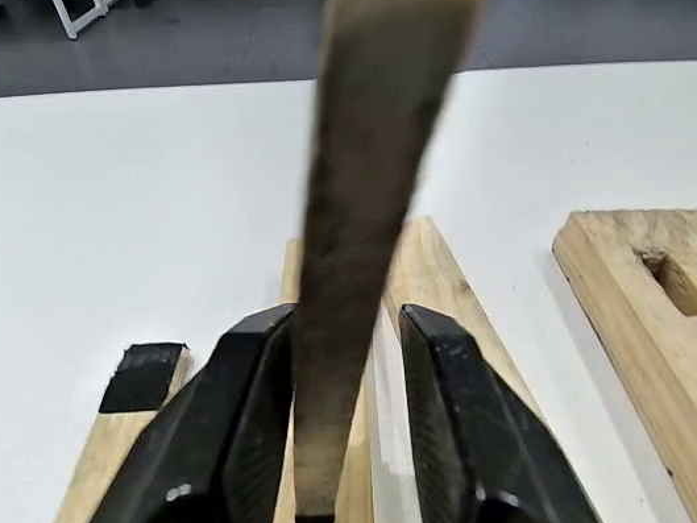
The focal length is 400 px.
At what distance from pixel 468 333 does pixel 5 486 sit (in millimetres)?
173

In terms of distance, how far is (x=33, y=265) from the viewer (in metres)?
0.222

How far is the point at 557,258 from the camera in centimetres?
20.4

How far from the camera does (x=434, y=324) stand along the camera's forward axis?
8.2 centimetres

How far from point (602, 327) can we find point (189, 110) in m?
0.339

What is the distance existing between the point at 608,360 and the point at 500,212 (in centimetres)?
10.5

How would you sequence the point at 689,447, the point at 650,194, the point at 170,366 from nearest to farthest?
the point at 689,447, the point at 170,366, the point at 650,194

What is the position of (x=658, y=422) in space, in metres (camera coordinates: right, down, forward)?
(0.110, 0.057, 0.135)

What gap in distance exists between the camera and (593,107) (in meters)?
0.330

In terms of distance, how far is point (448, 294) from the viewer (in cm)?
16.5

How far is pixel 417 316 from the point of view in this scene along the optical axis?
3.44 inches

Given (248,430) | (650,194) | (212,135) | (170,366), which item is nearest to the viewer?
(248,430)

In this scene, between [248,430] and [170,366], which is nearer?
[248,430]

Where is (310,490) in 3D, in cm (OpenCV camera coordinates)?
(-0.9, 5.5, 9.2)

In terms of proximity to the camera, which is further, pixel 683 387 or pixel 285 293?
pixel 285 293

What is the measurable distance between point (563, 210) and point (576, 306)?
77 millimetres

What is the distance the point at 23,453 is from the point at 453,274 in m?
0.184

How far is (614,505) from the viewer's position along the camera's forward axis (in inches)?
4.93

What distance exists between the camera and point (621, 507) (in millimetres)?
124

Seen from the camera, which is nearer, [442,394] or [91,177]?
[442,394]

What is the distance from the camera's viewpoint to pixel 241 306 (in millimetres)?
196

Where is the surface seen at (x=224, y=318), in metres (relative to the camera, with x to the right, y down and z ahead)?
(-0.059, 0.027, 0.191)

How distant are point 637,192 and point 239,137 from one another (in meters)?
0.275
